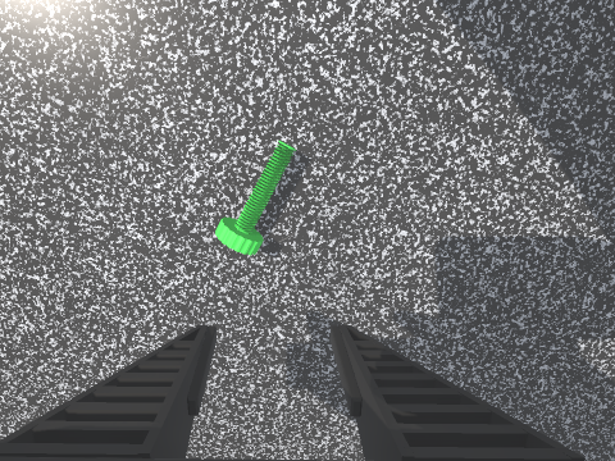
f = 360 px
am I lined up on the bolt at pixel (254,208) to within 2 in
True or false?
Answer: True
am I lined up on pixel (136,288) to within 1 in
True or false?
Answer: False
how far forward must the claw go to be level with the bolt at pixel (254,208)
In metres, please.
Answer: Roughly 0.045 m
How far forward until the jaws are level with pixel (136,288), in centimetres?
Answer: Roughly 5.7 cm
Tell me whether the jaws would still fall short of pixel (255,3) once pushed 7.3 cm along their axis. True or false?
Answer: False
